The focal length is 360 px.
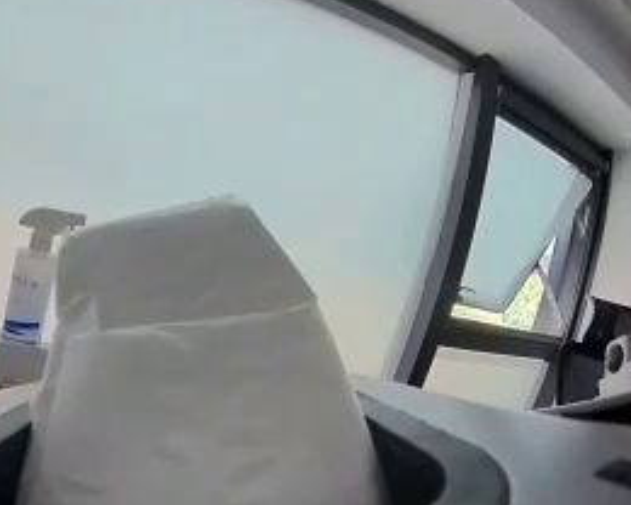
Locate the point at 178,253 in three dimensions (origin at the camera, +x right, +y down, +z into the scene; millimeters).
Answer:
(-37, 1, 94)

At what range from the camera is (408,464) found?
79 millimetres

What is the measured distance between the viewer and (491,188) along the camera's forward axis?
4.616 feet

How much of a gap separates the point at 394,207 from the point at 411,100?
338 millimetres

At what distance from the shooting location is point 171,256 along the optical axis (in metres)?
0.09

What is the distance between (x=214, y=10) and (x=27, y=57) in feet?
1.71

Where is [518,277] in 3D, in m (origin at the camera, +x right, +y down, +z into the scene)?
(0.945, 0.132, 1.726)

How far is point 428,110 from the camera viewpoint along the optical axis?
114.9cm

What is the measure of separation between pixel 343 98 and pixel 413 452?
3.476 ft

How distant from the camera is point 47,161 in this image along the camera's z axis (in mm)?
715

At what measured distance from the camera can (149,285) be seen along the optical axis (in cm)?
8.9

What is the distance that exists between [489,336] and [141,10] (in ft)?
4.89

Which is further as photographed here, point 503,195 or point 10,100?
point 503,195

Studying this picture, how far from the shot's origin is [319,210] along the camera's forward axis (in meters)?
1.04

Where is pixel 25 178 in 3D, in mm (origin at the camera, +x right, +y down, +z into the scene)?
(-703, -170, 698)

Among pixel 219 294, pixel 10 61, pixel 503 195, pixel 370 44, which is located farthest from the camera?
pixel 503 195

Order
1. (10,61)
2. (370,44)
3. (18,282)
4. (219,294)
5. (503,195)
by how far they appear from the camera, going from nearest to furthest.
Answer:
(219,294) → (18,282) → (10,61) → (370,44) → (503,195)

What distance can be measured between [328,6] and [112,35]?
2.008ft

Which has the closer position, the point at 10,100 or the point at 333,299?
the point at 10,100

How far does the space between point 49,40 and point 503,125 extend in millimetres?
1517

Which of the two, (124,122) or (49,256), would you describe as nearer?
(49,256)

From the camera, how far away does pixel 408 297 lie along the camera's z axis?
120.1 centimetres

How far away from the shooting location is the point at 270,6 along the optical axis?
885 mm
